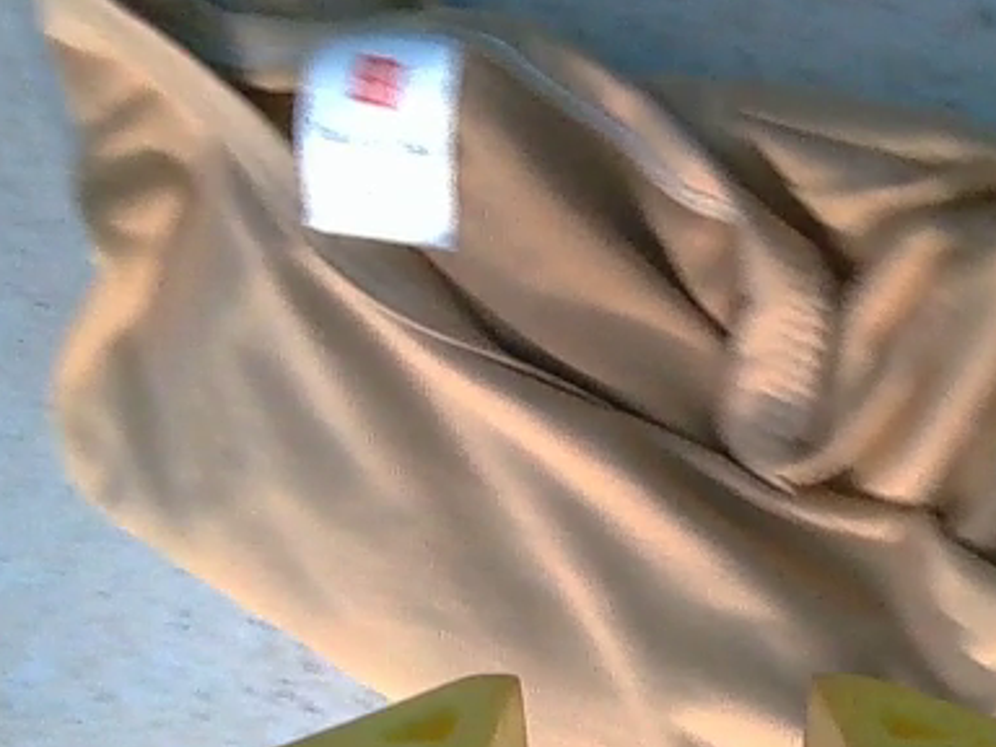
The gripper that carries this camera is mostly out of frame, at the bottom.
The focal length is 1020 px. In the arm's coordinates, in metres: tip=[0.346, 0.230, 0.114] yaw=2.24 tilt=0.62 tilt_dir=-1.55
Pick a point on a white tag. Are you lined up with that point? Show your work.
White tag: pixel (377, 92)
Spot straight below the gripper: (890, 535)
Offset right in the picture ≈ -0.076 m
Offset up in the picture ≈ 0.069 m
Picture right, in the arm's axes = (cos(yaw), sin(yaw)) = (cos(2.24), sin(2.24)) = (-0.620, 0.784)
Picture up, in the arm's axes = (-sin(yaw), cos(yaw)) = (-0.784, -0.620)
Move = offset right * picture right + offset up * picture up = -0.076 * (-0.620, 0.784) + 0.069 * (-0.784, -0.620) = (-0.007, -0.102) m
Target = tip + move = (0.346, 0.230) + (-0.007, -0.102) = (0.339, 0.128) m
Length of the move = sqrt((-0.007)^2 + (-0.102)^2) = 0.102 m
Lined up (within 0.02 m)? 0.102 >= 0.02, so no
